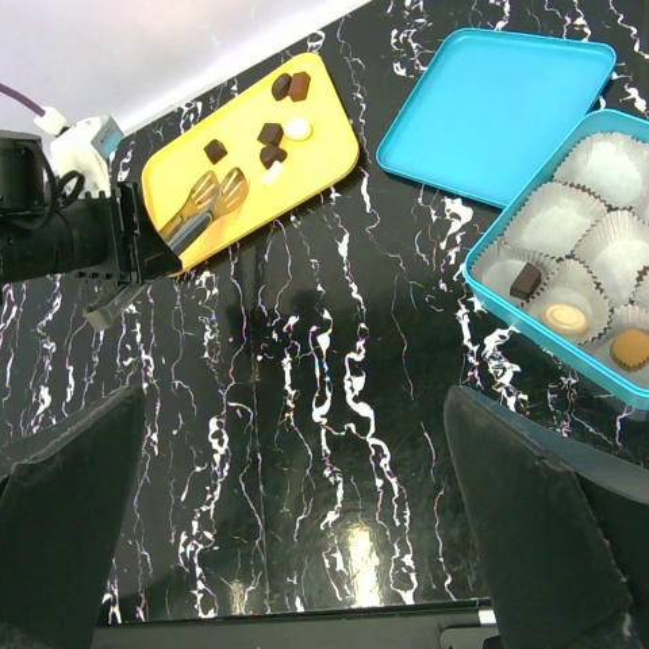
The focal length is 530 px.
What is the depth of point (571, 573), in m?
0.080
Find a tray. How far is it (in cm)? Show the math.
Location: (499, 98)
Edge pixels: (445, 188), (541, 36)
Size in the image = √((541 − 445)² + (188 − 36)²) = 180 px
Physical size ≈ 18.9 cm
Depth = focal length × physical size / size in the image = 530 × 18.9 / 180 = 55.6 cm
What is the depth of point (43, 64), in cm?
75.2
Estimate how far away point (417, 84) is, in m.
0.597
